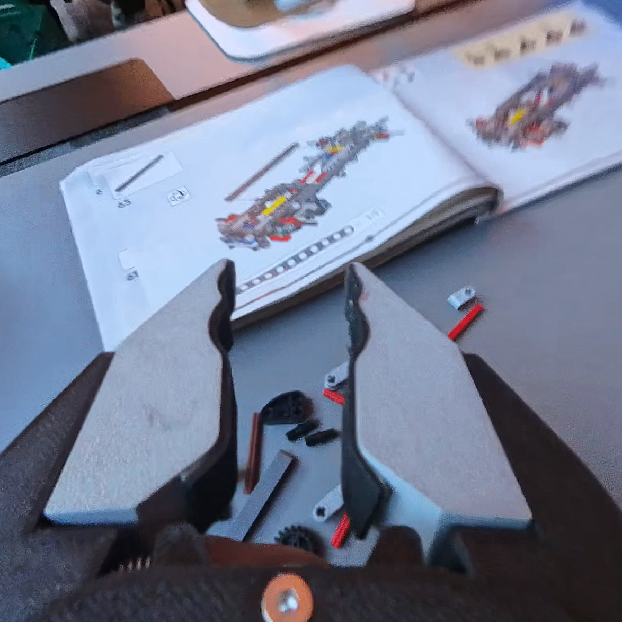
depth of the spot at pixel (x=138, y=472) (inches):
3
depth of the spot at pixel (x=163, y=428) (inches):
3
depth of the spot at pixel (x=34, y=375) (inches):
9
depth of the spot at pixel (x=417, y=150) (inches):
11
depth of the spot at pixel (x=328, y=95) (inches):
14
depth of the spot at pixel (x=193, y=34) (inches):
18
